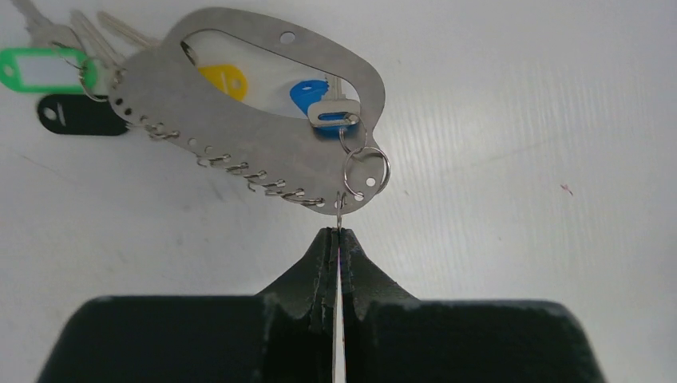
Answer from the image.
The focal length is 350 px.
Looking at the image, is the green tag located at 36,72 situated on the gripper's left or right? Left.
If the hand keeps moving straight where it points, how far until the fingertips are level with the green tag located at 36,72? About 9.2 cm.
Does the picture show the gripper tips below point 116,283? No.
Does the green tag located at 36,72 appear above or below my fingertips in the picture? Above.
